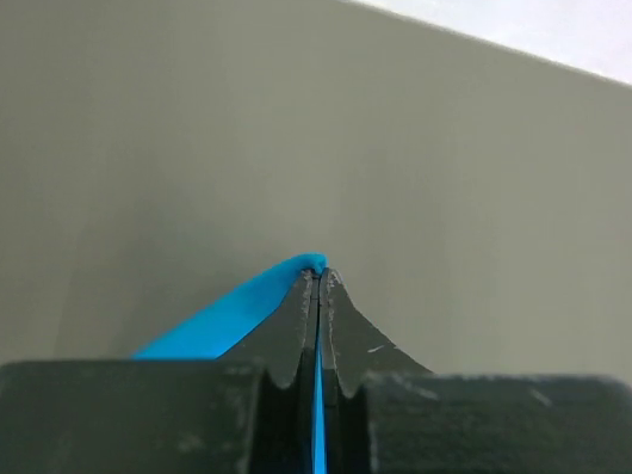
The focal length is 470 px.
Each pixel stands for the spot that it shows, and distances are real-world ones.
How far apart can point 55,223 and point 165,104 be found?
0.322 feet

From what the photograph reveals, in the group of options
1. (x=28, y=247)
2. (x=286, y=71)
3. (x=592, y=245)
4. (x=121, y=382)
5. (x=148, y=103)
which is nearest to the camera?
(x=121, y=382)

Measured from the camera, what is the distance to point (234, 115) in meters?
0.307

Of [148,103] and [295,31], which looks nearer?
[148,103]

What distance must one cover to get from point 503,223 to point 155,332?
25.8 centimetres

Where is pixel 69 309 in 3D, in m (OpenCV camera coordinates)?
(-0.132, 0.039, 0.249)

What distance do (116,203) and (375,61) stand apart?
21.6 cm

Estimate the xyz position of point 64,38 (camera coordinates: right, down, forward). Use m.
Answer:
(-0.156, -0.123, 0.283)

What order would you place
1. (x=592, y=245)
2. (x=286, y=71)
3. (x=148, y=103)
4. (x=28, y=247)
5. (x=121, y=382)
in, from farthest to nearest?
(x=592, y=245), (x=286, y=71), (x=148, y=103), (x=28, y=247), (x=121, y=382)

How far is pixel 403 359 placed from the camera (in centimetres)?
8.0

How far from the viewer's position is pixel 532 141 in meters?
0.385

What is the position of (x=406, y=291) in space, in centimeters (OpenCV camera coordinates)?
(6.0, 3.7, 31.4)

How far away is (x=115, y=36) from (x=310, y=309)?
0.880 feet

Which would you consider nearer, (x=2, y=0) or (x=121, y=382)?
(x=121, y=382)

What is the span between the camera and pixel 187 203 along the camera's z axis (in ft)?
0.927

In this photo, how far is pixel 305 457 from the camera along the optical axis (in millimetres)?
69

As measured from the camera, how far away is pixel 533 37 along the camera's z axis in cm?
39.0

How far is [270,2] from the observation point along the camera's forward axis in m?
0.337

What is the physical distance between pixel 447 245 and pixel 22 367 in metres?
0.320

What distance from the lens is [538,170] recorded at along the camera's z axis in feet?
1.243

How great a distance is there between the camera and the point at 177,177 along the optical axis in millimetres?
284

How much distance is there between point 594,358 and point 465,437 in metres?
0.384

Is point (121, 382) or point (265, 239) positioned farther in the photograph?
point (265, 239)
